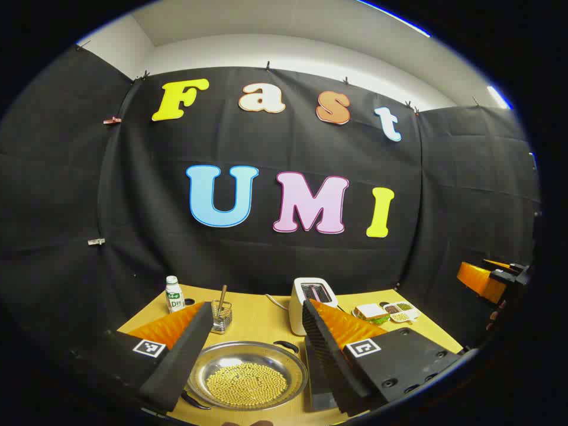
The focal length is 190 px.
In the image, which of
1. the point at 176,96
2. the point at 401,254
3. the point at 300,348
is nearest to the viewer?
the point at 300,348

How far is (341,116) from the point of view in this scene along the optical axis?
35.18 inches

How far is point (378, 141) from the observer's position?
943mm

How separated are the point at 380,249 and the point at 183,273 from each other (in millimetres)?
1061

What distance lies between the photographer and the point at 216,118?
0.809m

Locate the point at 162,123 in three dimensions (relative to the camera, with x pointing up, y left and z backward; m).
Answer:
(0.561, 0.629, -0.755)

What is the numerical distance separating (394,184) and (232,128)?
945 mm

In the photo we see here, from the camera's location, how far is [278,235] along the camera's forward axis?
34.71 inches

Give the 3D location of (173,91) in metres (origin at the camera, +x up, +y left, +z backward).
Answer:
(0.820, 0.601, -0.741)

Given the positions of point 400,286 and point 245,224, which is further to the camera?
point 400,286

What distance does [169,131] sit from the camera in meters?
0.767

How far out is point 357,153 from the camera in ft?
3.009

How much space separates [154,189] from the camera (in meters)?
0.761

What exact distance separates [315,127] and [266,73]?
50.6 cm

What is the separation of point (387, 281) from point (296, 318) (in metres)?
0.768

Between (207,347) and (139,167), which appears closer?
(207,347)

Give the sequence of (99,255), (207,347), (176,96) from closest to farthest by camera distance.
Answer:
1. (207,347)
2. (99,255)
3. (176,96)

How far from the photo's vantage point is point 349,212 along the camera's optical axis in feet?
3.038

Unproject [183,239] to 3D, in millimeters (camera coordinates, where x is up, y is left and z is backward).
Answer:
(-142, 473, -795)

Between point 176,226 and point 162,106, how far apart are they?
2.546 ft

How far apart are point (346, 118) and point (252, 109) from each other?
51.3 centimetres

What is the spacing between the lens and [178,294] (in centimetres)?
48.6

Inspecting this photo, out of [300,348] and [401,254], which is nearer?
[300,348]
